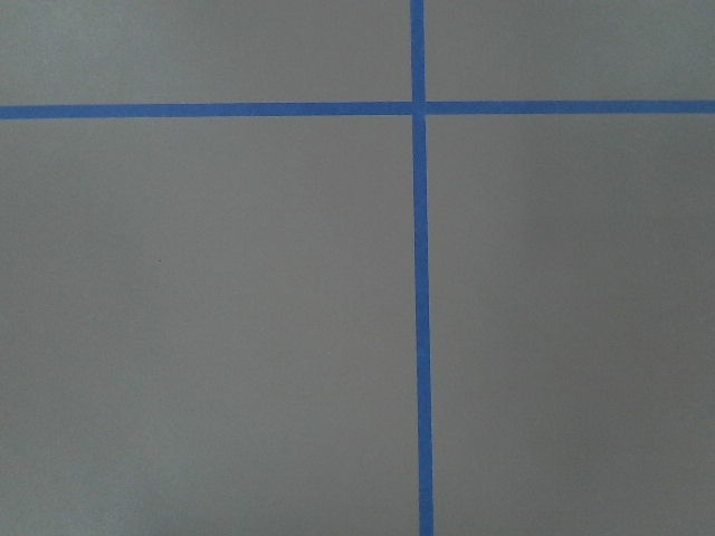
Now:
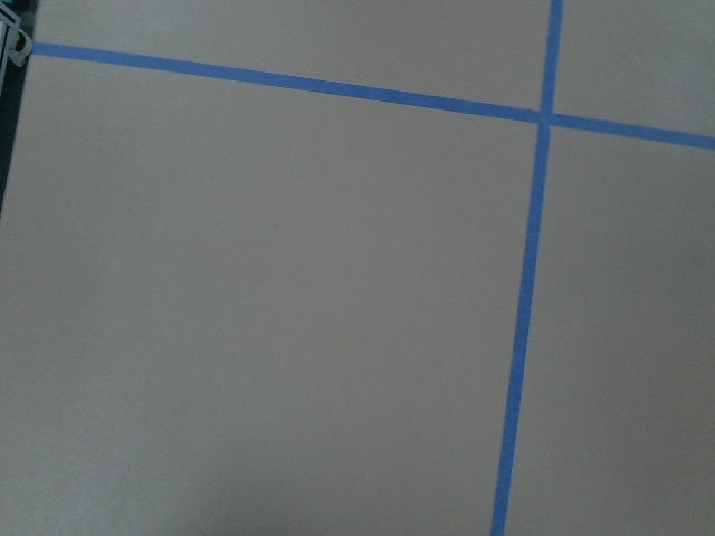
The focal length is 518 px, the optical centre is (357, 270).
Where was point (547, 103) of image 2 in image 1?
[419, 92]
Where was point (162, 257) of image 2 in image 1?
[50, 307]
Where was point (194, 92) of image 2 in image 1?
[58, 134]
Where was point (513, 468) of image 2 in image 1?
[433, 466]
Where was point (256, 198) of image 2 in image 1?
[136, 233]
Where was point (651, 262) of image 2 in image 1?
[545, 239]
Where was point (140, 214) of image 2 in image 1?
[21, 267]
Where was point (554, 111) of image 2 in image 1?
[427, 99]
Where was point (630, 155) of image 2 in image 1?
[509, 134]
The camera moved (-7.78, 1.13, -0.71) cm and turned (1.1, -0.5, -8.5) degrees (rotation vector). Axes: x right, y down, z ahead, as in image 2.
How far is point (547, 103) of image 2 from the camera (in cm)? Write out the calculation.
In image 1: (419, 92)
Lens distortion: small
With the camera's turn undone = (419, 92) rotated by (-1.1, 0.5, 8.5) degrees = (448, 114)
Shift in x = 448 - 547 = -99 px
Pixels from centre = 448 - 357 = 91 px
Depth = (focal length · move right - pixels from centre · move ahead) / shift = (518 · (-7.78) - 91 · (-0.71)) / (-99) = (-4030.04 - (-64.61)) / (-99) = -3965.43 / (-99) = 40.1 cm
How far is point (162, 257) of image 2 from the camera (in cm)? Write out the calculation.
In image 1: (50, 307)
Lens distortion: small
With the camera's turn undone = (50, 307) rotated by (-1.1, 0.5, 8.5) degrees = (53, 271)
Shift in x = 53 - 162 = -109 px
Pixels from centre = 53 - 357 = -304 px
Depth = (focal length · move right - pixels from centre · move ahead) / shift = (518 · (-7.78) - (-304) · (-0.71)) / (-109) = (-4030.04 - 215.84) / (-109) = -4245.88 / (-109) = 39.0 cm
